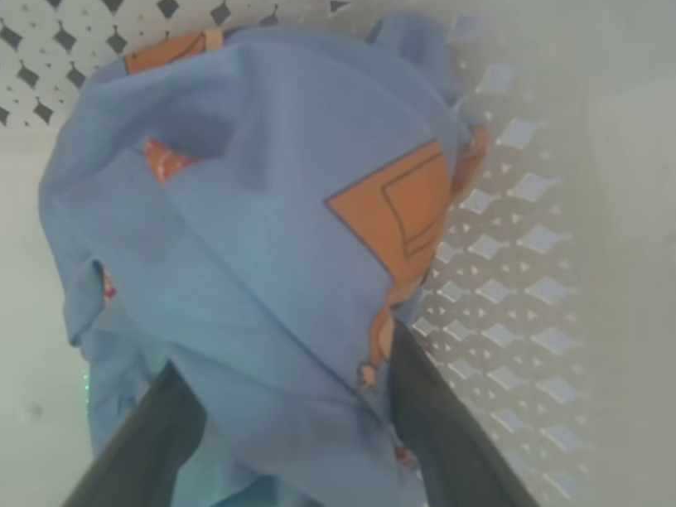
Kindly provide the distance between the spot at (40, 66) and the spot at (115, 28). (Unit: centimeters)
3.0 centimeters.
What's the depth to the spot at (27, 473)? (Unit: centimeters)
15.8 centimeters.
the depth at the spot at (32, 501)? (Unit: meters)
0.156 meters.
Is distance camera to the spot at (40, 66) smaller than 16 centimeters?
Yep.
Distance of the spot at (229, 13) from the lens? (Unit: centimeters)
11.1 centimeters.
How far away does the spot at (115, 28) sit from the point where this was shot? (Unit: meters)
0.110 meters.
